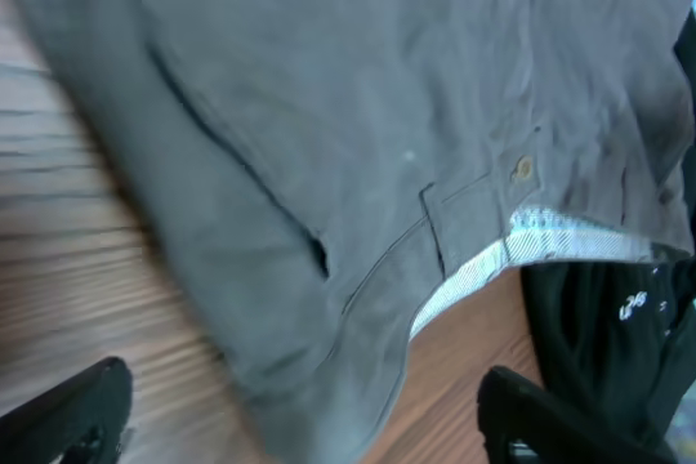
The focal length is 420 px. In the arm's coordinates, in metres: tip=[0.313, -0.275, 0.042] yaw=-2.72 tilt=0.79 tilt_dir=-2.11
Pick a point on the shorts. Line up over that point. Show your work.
Shorts: at (320, 168)
Going straight down, the gripper lands at: (200, 331)
Offset right in the image: about 0.050 m
Offset up in the image: about 0.057 m
Image right, in the arm's axes = (cos(yaw), sin(yaw)) = (cos(-2.72), sin(-2.72)) = (-0.912, -0.409)
Image up, in the arm's axes = (-sin(yaw), cos(yaw)) = (0.409, -0.912)
Move = offset right * image right + offset up * image up = 0.050 * (-0.912, -0.409) + 0.057 * (0.409, -0.912) = (-0.022, -0.072) m
Goal = tip + move = (0.313, -0.275) + (-0.022, -0.072) = (0.291, -0.347) m
Length of the move = sqrt((-0.022)^2 + (-0.072)^2) = 0.075 m
Lined up to begin with (within 0.02 m)? 0.075 >= 0.02, so no
